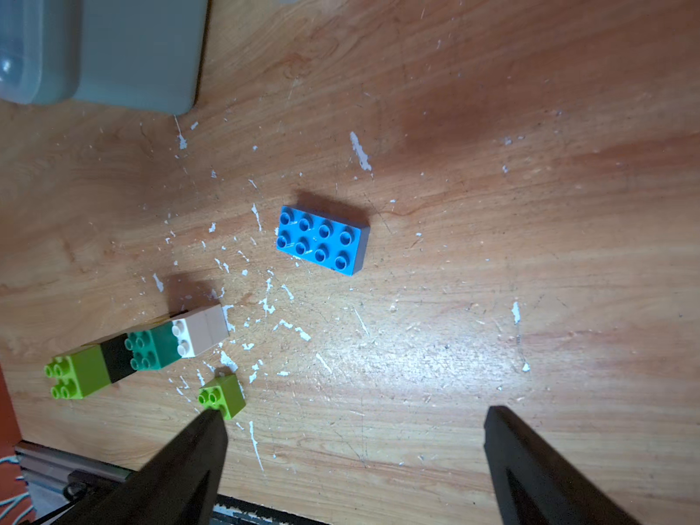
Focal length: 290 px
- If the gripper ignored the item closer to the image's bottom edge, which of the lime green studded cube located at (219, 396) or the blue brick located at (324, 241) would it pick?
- the blue brick
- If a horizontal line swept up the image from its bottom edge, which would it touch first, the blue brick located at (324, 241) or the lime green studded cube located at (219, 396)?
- the lime green studded cube
